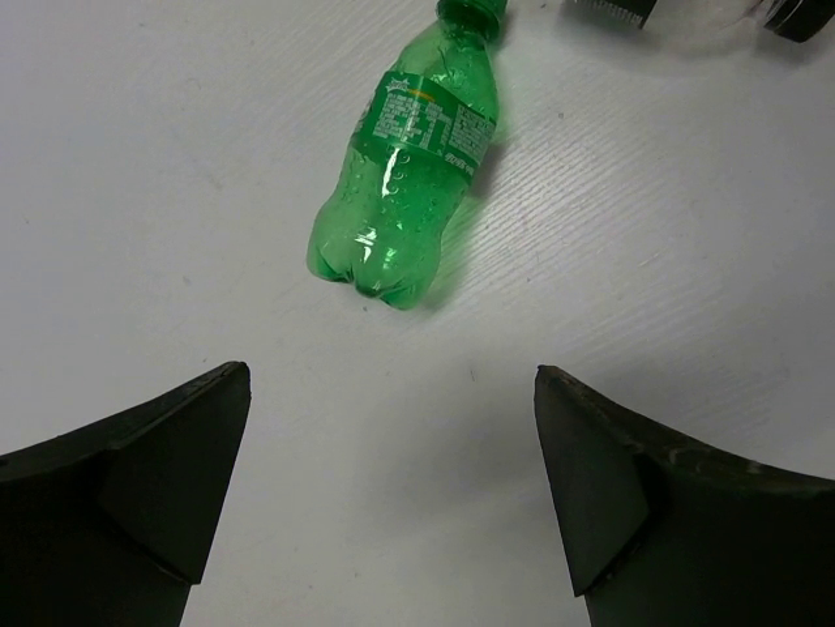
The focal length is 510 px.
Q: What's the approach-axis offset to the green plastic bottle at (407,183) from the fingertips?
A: around 10 cm
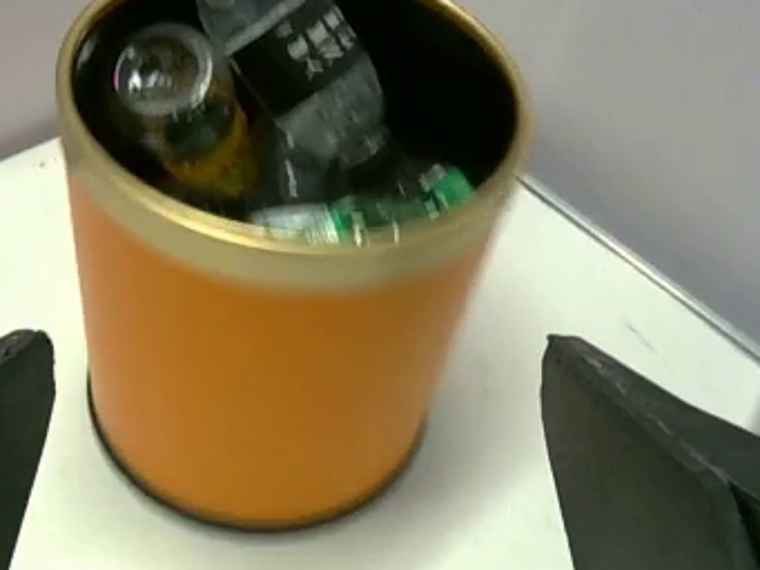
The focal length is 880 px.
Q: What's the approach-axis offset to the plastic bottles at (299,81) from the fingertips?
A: around 25 cm
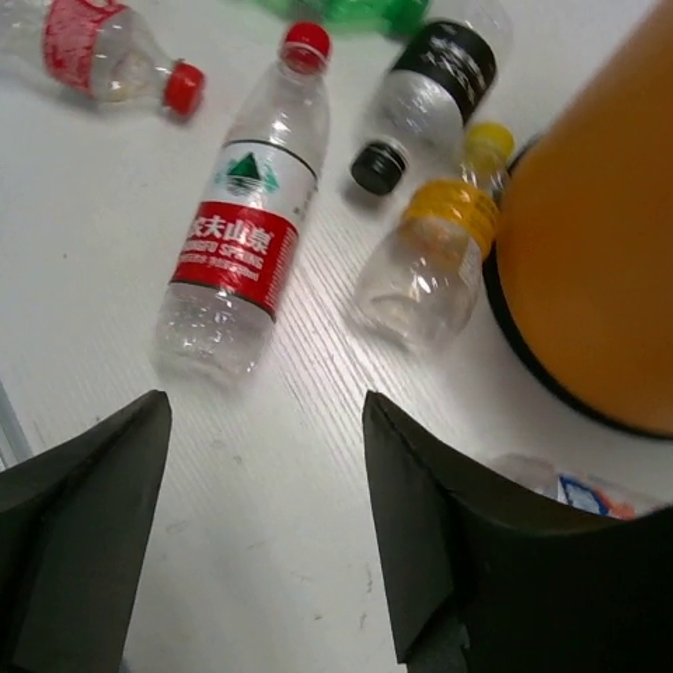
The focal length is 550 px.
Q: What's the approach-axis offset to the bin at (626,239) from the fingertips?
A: around 10 cm
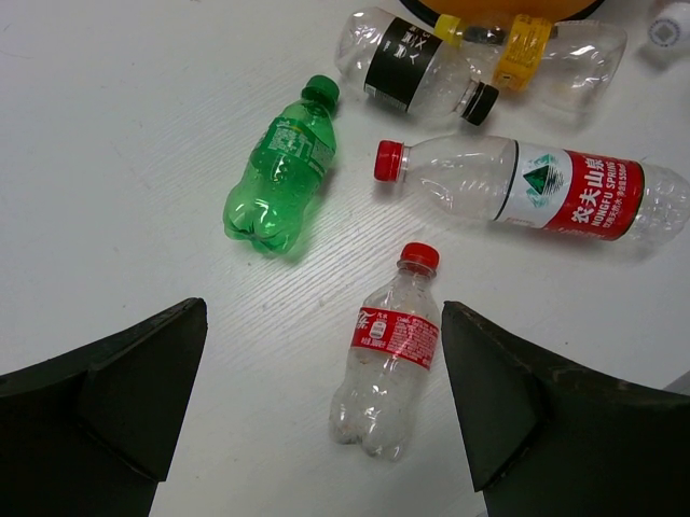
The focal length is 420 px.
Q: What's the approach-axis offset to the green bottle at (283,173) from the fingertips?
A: around 17 cm
